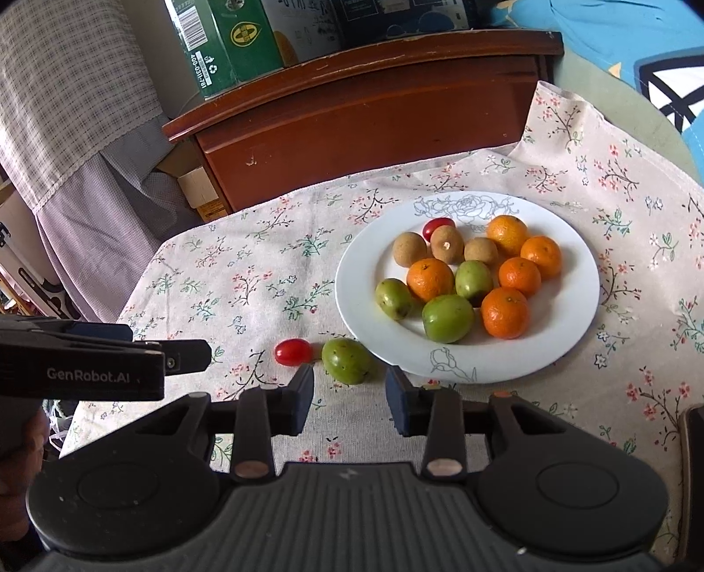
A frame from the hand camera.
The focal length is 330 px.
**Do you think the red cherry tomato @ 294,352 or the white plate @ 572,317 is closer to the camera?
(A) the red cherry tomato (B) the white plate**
B

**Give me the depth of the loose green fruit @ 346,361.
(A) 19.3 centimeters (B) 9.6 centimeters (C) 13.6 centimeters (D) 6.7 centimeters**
A

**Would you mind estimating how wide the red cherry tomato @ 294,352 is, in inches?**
0.8 inches

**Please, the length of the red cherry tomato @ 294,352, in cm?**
2.7 centimeters

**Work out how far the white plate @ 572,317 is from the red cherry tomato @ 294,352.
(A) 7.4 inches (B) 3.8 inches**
A

